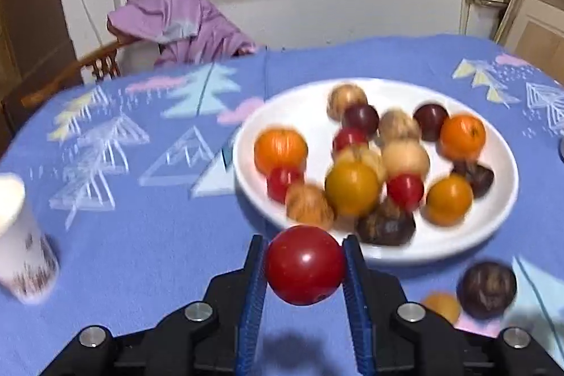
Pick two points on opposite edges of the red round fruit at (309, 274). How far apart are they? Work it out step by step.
True span ≈ 2.7 cm
Edge pixels: (286, 229), (322, 300)
Span in pixels = √((322 - 286)² + (300 - 229)²) = 80 px
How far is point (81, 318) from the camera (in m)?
0.201
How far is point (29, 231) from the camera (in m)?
0.191
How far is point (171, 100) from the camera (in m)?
0.441
